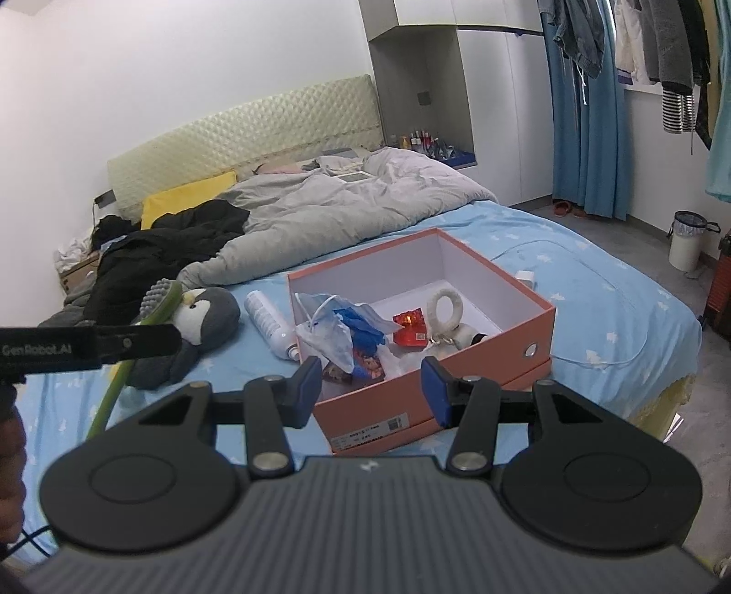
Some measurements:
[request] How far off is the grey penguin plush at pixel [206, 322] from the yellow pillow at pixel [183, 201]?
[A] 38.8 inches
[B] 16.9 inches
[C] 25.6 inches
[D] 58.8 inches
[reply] D
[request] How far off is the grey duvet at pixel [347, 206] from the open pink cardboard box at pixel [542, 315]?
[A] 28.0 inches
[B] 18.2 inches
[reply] A
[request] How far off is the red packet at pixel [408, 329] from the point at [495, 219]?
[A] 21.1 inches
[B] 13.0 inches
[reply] A
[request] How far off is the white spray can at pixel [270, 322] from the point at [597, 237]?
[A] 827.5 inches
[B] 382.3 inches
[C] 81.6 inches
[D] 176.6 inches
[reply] C
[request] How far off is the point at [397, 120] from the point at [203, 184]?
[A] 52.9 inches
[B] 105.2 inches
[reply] A
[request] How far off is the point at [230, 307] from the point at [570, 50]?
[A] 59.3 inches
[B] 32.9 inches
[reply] A
